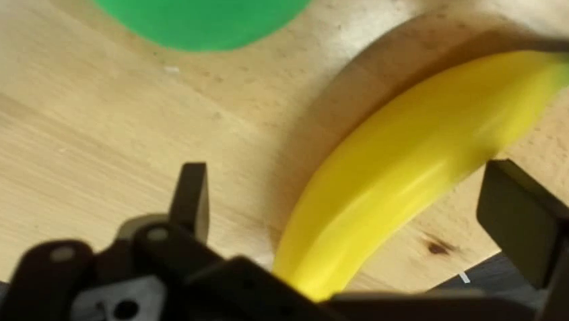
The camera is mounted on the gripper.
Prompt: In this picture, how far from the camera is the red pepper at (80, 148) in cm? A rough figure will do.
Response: no red pepper in this image

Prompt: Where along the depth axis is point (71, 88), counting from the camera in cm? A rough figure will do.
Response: 18 centimetres

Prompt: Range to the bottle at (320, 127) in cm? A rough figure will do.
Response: can't see any bottle

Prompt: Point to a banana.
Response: (407, 156)

